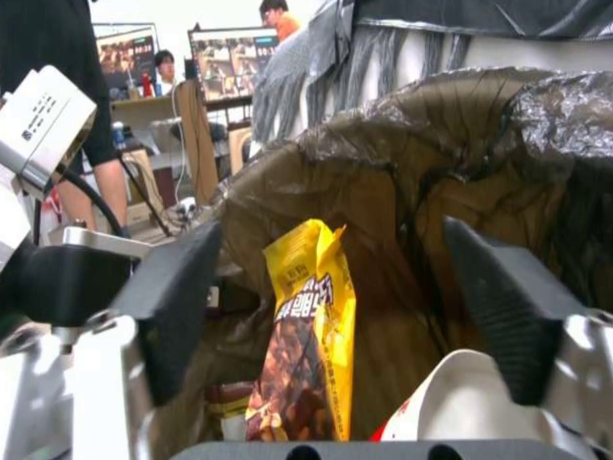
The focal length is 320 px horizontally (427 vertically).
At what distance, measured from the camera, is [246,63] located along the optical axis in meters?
1.986

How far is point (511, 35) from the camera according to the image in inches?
10.04

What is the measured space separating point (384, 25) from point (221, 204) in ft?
0.964

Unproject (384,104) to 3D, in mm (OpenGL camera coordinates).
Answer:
(39, 47, -159)

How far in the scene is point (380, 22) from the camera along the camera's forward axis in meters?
0.370

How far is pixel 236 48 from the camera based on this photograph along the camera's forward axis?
193.6cm

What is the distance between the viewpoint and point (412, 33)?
0.342 m

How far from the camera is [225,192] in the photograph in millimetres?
165

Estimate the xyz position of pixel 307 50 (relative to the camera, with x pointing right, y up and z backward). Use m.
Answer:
(0.001, 0.204, -0.482)

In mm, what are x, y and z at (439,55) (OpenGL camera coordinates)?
(131, 130, -316)

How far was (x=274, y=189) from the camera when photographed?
167mm

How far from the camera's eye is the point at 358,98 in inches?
15.90

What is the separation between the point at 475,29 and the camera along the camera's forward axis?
0.281 m

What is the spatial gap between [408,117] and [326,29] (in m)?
0.330

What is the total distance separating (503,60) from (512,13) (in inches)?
1.04

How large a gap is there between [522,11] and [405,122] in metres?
0.173
